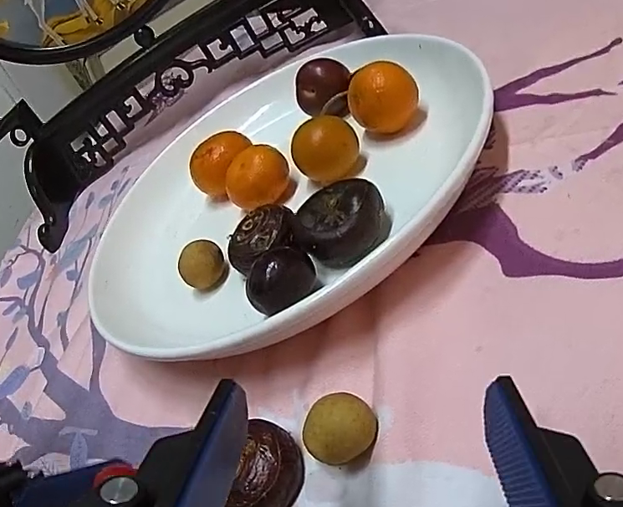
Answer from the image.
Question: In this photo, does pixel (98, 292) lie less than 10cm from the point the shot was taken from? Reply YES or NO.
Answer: NO

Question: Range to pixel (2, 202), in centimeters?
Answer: 123.9cm

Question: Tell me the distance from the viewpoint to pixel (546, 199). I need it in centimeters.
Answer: 20.5cm

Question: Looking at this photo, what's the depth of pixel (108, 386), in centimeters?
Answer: 27.3cm

